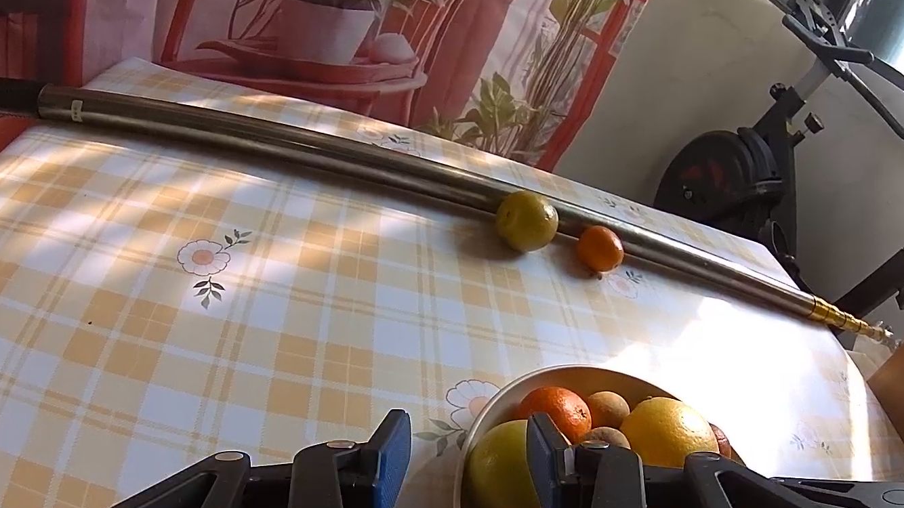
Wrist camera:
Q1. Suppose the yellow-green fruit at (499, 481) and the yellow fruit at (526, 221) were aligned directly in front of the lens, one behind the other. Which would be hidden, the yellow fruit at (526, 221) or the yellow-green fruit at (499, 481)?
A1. the yellow fruit

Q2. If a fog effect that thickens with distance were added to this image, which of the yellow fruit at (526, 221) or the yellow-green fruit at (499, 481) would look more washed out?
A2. the yellow fruit

